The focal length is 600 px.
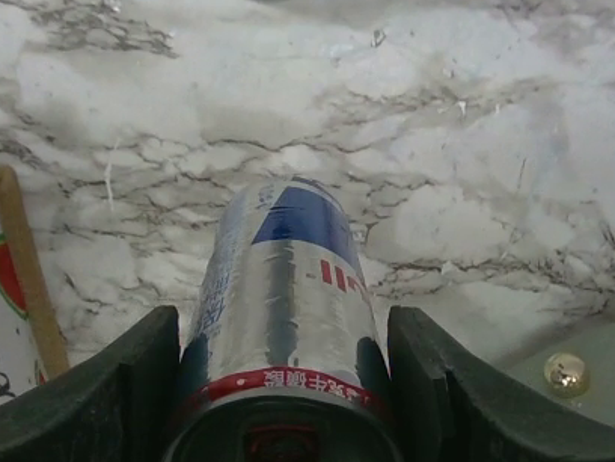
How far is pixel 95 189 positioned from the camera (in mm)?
315

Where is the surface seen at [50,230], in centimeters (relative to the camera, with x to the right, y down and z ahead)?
(-13.8, 0.0, 31.9)

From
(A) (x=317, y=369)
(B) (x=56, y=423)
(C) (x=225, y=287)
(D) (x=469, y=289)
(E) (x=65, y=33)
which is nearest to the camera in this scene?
(B) (x=56, y=423)

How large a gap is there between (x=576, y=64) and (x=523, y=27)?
1.43 inches

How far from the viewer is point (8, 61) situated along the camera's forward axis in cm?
29.4

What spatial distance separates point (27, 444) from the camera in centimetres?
6.9

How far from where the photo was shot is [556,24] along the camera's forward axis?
1.018ft

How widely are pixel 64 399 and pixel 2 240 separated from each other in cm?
25.4

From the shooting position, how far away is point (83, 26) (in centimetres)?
29.3

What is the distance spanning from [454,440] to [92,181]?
26.7 cm

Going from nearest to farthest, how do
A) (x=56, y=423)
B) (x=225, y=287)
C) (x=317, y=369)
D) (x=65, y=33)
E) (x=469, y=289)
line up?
1. (x=56, y=423)
2. (x=317, y=369)
3. (x=225, y=287)
4. (x=65, y=33)
5. (x=469, y=289)

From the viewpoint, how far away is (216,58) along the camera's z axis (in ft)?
0.990

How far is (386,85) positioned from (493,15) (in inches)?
2.57

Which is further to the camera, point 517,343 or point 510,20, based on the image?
point 517,343

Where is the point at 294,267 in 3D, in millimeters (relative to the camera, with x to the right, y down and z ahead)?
(-3, 9, 144)

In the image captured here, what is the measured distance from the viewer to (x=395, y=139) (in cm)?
32.0

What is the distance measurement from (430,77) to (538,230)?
0.109 meters

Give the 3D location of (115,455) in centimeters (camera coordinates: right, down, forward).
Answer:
(-3.0, 3.5, 9.2)

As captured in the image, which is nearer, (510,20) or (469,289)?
(510,20)

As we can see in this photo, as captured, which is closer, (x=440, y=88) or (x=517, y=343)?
(x=440, y=88)

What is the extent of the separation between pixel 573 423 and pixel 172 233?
272mm

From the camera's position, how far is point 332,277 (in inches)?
5.71

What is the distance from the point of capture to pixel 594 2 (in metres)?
0.309
